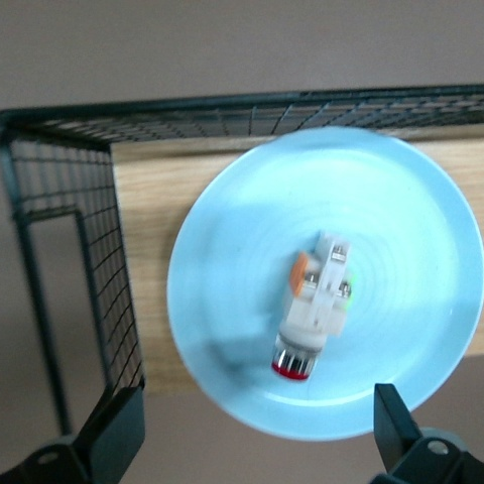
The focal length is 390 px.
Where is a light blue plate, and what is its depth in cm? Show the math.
Position in the image: (355, 184)
Edge pixels: (181, 356), (470, 208)
Size in pixels = √((470 - 181)² + (356 - 208)²) = 325 px
Physical size ≈ 18.6 cm
Depth = focal length · physical size / size in pixels = 390 · 18.6 / 325 = 22.3 cm
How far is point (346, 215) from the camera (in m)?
0.23
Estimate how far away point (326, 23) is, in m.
0.36
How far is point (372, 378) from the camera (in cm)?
25.7
